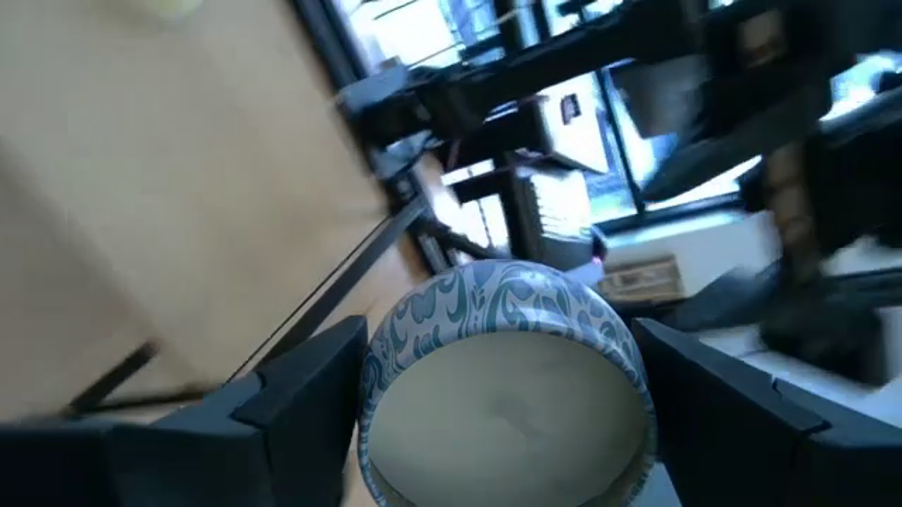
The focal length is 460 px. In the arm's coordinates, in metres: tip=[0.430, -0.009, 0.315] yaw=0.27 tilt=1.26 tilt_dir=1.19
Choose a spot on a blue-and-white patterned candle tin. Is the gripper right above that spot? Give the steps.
Blue-and-white patterned candle tin: at (502, 380)
Going straight down, the gripper lands at: (105, 404)
Error right in the picture ≈ -0.009 m (measured in the arm's xy plane; from this camera angle, the point appears right of the landing spot)
Error up in the picture ≈ -0.013 m (measured in the arm's xy plane; from this camera angle, the point appears above the landing spot)
Picture right, in the arm's axes = (cos(yaw), sin(yaw)) = (cos(0.27), sin(0.27)) = (0.964, 0.267)
Picture up, in the arm's axes = (-sin(yaw), cos(yaw)) = (-0.267, 0.964)
Move = error right * picture right + error up * picture up = -0.009 * (0.964, 0.267) + (-0.013) * (-0.267, 0.964) = (-0.005, -0.015) m
Target = tip + move = (0.430, -0.009) + (-0.005, -0.015) = (0.425, -0.024) m
Length of the move = sqrt((-0.005)^2 + (-0.015)^2) = 0.016 m
Lined up (within 0.02 m)? 0.016 < 0.02, so yes
